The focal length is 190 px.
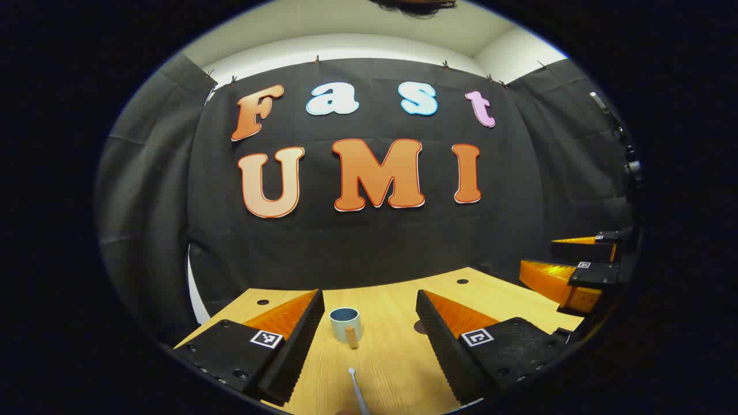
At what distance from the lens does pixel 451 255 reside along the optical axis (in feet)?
2.708

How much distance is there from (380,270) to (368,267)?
59mm

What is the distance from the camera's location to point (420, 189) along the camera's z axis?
80.1cm

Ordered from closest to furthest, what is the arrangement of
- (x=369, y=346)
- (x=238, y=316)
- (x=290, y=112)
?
(x=369, y=346) < (x=238, y=316) < (x=290, y=112)

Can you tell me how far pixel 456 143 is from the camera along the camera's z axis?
791mm

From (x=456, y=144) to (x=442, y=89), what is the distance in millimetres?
427

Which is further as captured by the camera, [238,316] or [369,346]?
[238,316]

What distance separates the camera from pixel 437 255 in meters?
0.820

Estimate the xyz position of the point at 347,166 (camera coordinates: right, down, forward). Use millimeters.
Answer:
(-83, -220, 749)

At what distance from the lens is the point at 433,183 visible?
80.3cm

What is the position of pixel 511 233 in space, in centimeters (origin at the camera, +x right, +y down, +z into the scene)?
(77.4, 12.7, 76.5)

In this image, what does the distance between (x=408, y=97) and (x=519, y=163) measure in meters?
0.748

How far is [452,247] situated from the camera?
82.4 cm

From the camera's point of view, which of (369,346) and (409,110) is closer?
(369,346)

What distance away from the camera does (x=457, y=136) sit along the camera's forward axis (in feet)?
2.592

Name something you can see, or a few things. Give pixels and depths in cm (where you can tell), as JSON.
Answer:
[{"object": "cup", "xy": [344, 323], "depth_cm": 34.2}, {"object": "worktop", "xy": [392, 358]}]

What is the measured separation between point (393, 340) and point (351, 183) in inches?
25.95

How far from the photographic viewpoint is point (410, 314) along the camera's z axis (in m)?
0.491
